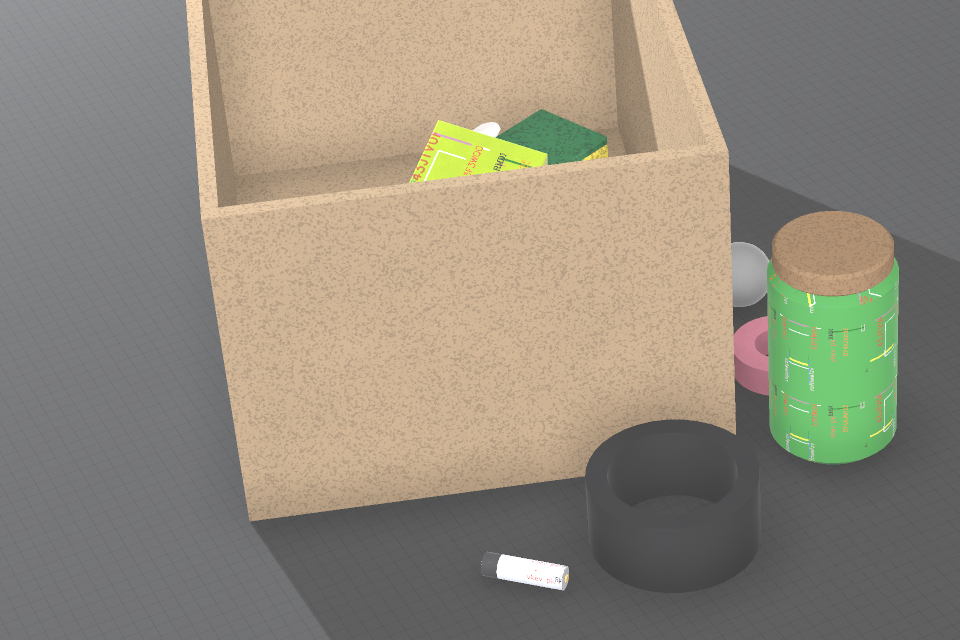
the battery at <525, 570> camera distance:
1.6 m
shallower of the surface at <506, 10> and the surface at <497, 476>:
the surface at <497, 476>
the surface at <506, 10> ↔ the jar at <833, 337> distance:
0.4 m
the jar at <833, 337> z distance from camera:
1.6 m
how much farther the surface at <505, 1> is than the surface at <619, 473>:
0.3 m
camera depth of the surface at <405, 282>:
1.6 m
